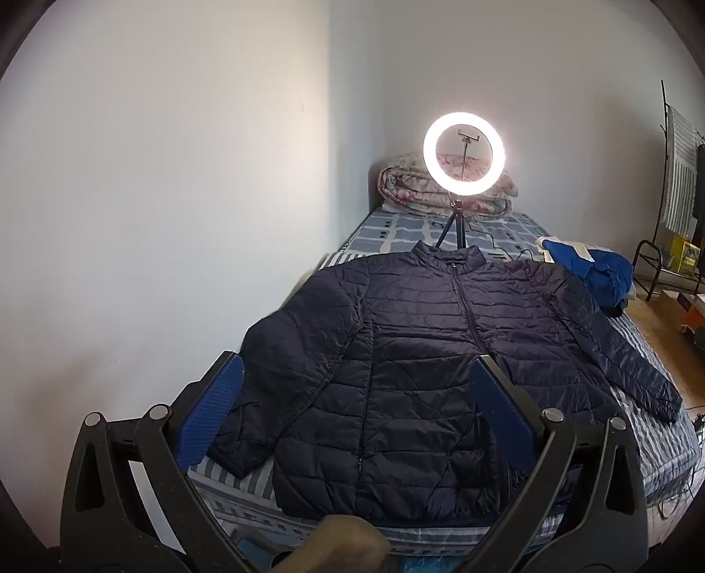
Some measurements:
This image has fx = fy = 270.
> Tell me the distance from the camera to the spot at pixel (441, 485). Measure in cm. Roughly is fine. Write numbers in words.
twenty-three centimetres
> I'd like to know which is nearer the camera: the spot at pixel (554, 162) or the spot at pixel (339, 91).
the spot at pixel (339, 91)
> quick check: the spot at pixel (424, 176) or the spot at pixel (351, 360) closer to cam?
the spot at pixel (351, 360)
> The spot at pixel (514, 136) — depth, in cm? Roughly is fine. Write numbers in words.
one hundred forty centimetres
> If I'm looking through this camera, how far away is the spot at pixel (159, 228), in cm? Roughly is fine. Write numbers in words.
twenty-five centimetres
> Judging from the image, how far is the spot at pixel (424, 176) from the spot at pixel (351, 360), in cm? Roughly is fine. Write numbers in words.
one hundred fourteen centimetres
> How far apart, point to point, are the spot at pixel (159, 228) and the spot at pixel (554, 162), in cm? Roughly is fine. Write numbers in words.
two hundred eleven centimetres
